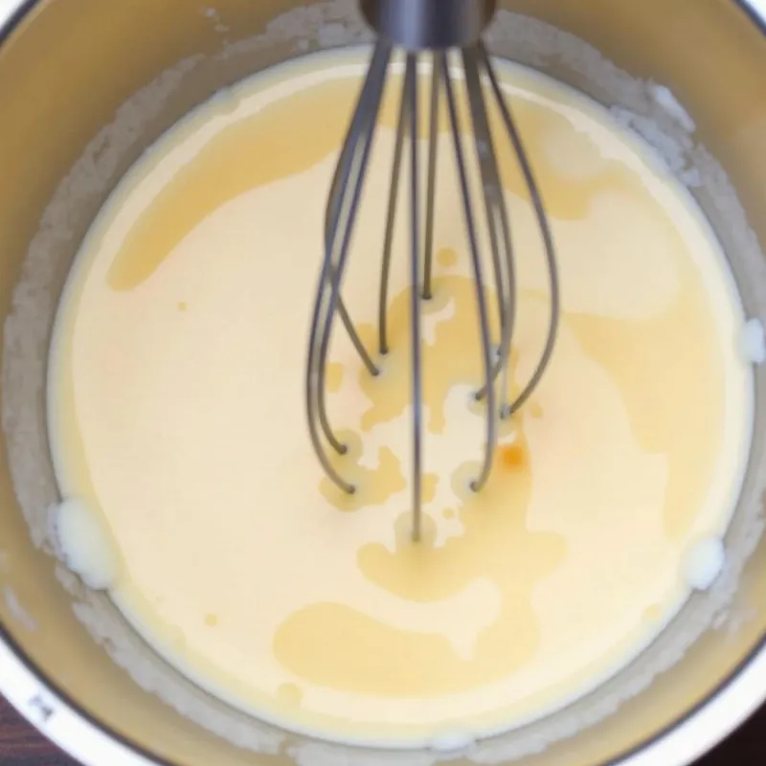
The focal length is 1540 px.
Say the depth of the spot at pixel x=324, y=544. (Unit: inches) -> About 14.1 in.
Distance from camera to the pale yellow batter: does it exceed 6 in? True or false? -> True.
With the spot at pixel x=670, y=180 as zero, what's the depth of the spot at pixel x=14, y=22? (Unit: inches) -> About -2.3 in.
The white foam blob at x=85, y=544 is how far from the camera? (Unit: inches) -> About 14.2 in.
